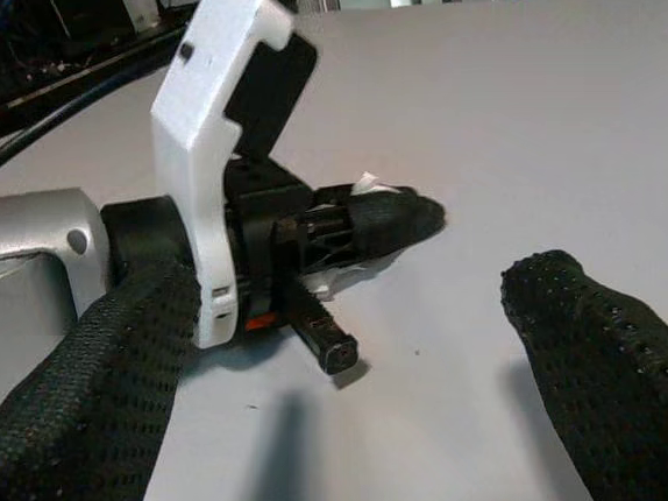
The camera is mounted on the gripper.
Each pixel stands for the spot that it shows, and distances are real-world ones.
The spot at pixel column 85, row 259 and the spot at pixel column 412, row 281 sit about 11.6 cm from each other.
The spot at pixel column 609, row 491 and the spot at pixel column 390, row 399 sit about 7.9 cm from each other.
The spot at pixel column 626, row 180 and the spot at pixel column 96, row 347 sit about 21.7 cm from each other.
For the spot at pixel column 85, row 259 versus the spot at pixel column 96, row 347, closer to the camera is the spot at pixel column 96, row 347.
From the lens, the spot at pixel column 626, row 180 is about 20.5 cm away.
